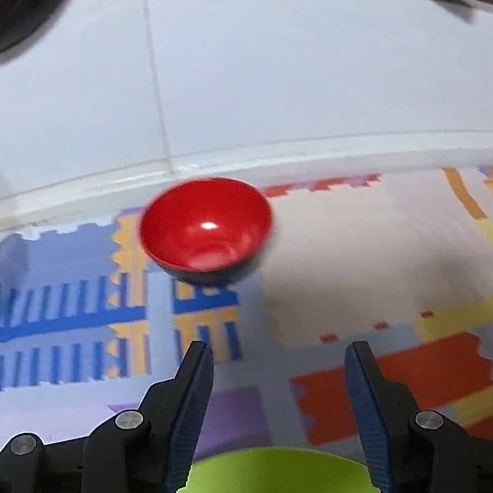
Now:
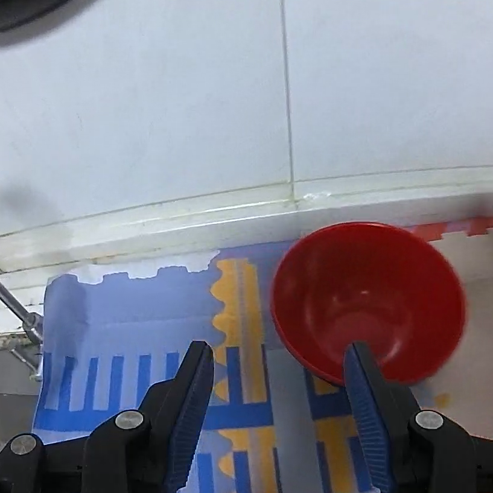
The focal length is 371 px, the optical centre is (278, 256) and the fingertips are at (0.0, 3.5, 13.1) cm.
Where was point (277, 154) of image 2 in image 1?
[156, 139]
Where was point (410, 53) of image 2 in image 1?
[245, 60]
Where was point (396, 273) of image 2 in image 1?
[234, 212]
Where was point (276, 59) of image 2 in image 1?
[149, 74]
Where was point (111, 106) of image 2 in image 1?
[47, 110]
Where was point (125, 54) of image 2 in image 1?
[55, 75]
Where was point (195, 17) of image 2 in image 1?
[96, 50]
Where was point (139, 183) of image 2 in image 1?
[66, 164]
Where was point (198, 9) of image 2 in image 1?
[98, 44]
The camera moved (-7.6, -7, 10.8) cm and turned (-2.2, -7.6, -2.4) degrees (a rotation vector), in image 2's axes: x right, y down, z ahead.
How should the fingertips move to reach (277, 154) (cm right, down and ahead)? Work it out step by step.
In image 1: (156, 139)
Lens distortion: too large to triangulate
Depth by eye ≈ 27.1 cm
Right of the camera ≈ -0.1 cm
Down from the camera ≈ -7.7 cm
From the fingertips = (right, down, depth) − fingertips = (-0.1, -7.7, 27.1) − (0.0, 3.5, 13.1) = (-0.1, -11.2, 14.0) cm
Between the fingers? no
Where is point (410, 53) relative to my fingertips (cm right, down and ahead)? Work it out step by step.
In image 1: (245, 60)
Lens distortion: too large to triangulate
Depth by eye ≈ 21.6 cm
Right of the camera ≈ 9.0 cm
Down from the camera ≈ -13.9 cm
From the fingertips = (right, down, depth) − fingertips = (9.0, -13.9, 21.6) − (0.0, 3.5, 13.1) = (9.0, -17.4, 8.5) cm
Between the fingers? no
